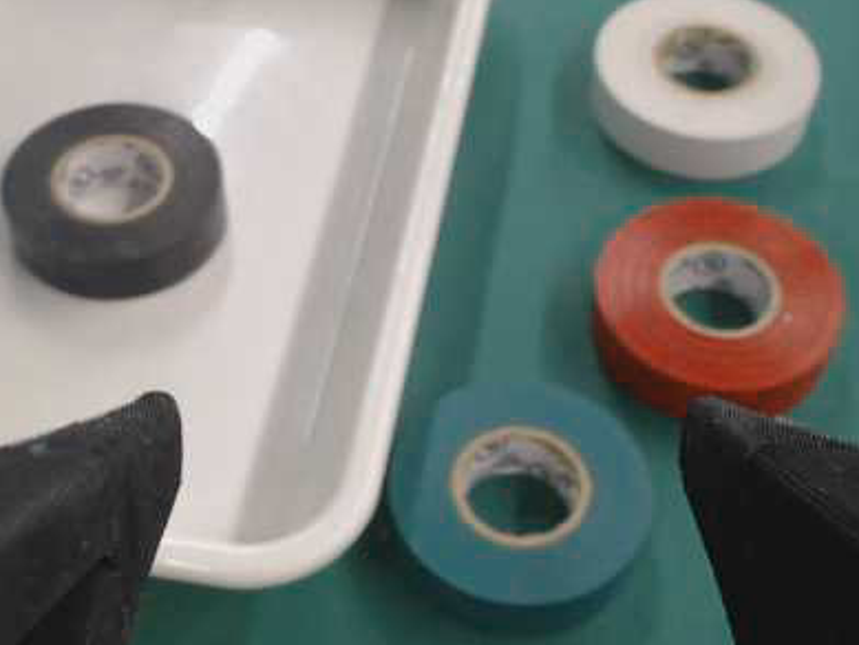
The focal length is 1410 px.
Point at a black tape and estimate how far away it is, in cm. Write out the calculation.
Location: (113, 193)
Edges: (9, 222), (221, 179)
Apparent size = sqrt((221 - 9)^2 + (222 - 179)^2) = 216 px
Real size: about 6.4 cm
Depth = focal length * real size / apparent size = 1410 * 6.4 / 216 = 41.8 cm
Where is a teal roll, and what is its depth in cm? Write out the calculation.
Location: (531, 575)
Edges: (430, 422), (617, 581)
Apparent size = sqrt((617 - 430)^2 + (581 - 422)^2) = 245 px
Real size: about 6.7 cm
Depth = focal length * real size / apparent size = 1410 * 6.7 / 245 = 38.6 cm
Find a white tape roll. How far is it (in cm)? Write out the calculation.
Location: (707, 85)
Edges: (595, 83), (818, 83)
Apparent size = 818 - 595 = 223 px
Real size: about 7.4 cm
Depth = focal length * real size / apparent size = 1410 * 7.4 / 223 = 46.8 cm
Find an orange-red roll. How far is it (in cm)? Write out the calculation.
Location: (692, 244)
Edges: (595, 305), (844, 305)
Apparent size = 844 - 595 = 249 px
Real size: about 7.3 cm
Depth = focal length * real size / apparent size = 1410 * 7.3 / 249 = 41.3 cm
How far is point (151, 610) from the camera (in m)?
0.365
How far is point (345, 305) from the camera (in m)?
0.428
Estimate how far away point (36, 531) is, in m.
0.115
